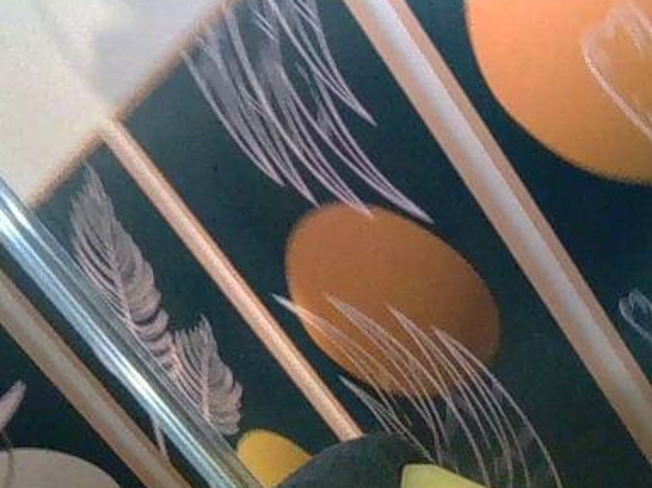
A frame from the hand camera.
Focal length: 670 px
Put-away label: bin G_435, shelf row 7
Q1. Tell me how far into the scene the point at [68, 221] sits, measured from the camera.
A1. 86.2cm

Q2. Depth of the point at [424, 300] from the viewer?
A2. 62.4cm

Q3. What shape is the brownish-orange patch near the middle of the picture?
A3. It is a rounded oval.

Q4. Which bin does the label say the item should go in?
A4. The label says it should go in bin G_435.

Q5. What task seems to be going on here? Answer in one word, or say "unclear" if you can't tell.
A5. Unclear

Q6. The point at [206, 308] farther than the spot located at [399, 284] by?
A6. 18.2cm

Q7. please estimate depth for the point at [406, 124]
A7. 53.6cm

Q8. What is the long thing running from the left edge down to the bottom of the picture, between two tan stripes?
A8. A shiny, silvery-blue rod

